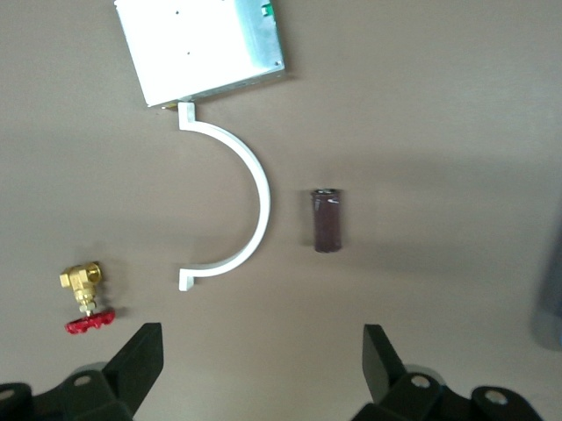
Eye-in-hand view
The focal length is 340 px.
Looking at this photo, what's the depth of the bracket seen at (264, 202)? 0.341 m.
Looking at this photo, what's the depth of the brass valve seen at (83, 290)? 0.382 m.
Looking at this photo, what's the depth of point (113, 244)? 0.390 m.
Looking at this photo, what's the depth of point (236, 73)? 0.298 m.
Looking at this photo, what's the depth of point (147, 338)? 0.136 m.
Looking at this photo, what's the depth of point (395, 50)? 0.320 m.
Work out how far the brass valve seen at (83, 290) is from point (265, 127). 0.274 m.
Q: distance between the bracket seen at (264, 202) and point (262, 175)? 0.027 m.
